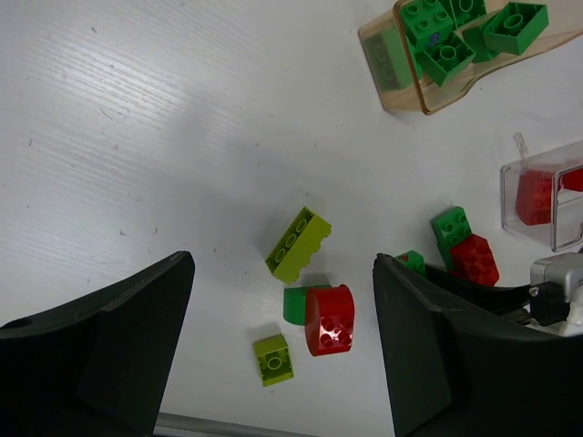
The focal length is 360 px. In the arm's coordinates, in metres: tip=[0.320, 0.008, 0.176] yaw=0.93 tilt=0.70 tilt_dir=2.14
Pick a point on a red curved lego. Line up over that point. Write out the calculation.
Red curved lego: at (328, 319)
Where the gripper would land: (229, 197)
Gap right in the image ~ 0.071 m
Gap up in the image ~ -0.097 m
Image right, in the arm's axes = (cos(yaw), sin(yaw)) = (cos(0.93), sin(0.93)) = (0.598, 0.802)
Image up, in the arm's axes = (-sin(yaw), cos(yaw)) = (-0.802, 0.598)
Move = gap right * image right + gap up * image up = 0.071 * (0.598, 0.802) + (-0.097) * (-0.802, 0.598) = (0.120, -0.001) m
New position = tip + move = (0.320, 0.008) + (0.120, -0.001) = (0.440, 0.007) m
Distance to move = sqrt(0.120**2 + (-0.001)**2) = 0.120 m
Already lined up (within 0.02 m)? 0.120 >= 0.02, so no
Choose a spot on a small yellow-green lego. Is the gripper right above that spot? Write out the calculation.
Small yellow-green lego: at (274, 358)
Where the gripper would land: (229, 197)
Gap right in the image ~ 0.035 m
Gap up in the image ~ -0.157 m
Image right, in the arm's axes = (cos(yaw), sin(yaw)) = (cos(0.93), sin(0.93)) = (0.598, 0.802)
Image up, in the arm's axes = (-sin(yaw), cos(yaw)) = (-0.802, 0.598)
Move = gap right * image right + gap up * image up = 0.035 * (0.598, 0.802) + (-0.157) * (-0.802, 0.598) = (0.147, -0.066) m
New position = tip + move = (0.320, 0.008) + (0.147, -0.066) = (0.467, -0.058) m
Distance to move = sqrt(0.147**2 + (-0.066)**2) = 0.161 m
Lined up (within 0.02 m)? 0.161 >= 0.02, so no
